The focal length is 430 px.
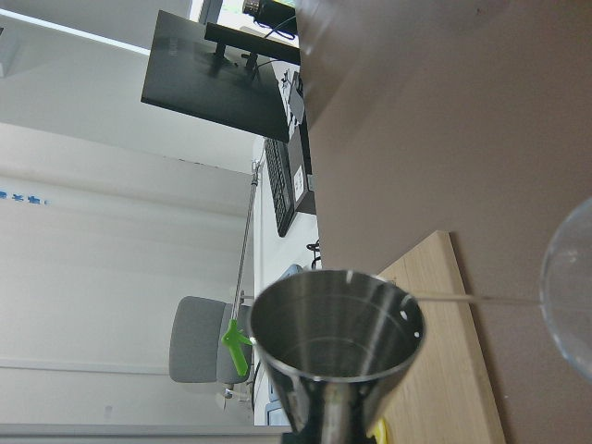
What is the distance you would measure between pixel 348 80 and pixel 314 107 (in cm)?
14.7

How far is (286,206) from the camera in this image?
1.223 meters

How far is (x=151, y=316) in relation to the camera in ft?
8.217

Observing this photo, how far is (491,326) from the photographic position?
0.403 m

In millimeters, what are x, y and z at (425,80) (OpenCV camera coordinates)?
(168, -188, 562)

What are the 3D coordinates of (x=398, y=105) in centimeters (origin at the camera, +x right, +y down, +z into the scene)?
(14.5, -17.0, 61.6)

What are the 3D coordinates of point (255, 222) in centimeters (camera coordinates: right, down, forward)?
(-15.0, -0.8, 158.8)

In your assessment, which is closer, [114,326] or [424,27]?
[424,27]

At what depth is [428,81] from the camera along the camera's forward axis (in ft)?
1.823

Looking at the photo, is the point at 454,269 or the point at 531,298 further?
the point at 454,269

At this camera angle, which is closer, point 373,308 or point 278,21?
point 373,308

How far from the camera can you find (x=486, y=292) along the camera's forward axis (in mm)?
416

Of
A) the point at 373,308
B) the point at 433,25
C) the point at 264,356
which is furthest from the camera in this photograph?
the point at 433,25

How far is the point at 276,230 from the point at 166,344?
1.459 m

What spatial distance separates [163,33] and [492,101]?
88.2 cm

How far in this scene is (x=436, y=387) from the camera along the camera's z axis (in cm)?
43.4

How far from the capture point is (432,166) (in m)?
0.521

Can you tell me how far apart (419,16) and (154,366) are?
2.287 m

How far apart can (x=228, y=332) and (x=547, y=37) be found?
1.107 m

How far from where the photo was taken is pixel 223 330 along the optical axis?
7.612 ft

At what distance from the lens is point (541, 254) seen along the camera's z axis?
36.7cm

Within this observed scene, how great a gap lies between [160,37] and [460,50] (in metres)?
0.784

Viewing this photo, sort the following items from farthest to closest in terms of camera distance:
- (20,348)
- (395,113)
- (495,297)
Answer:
(20,348), (395,113), (495,297)
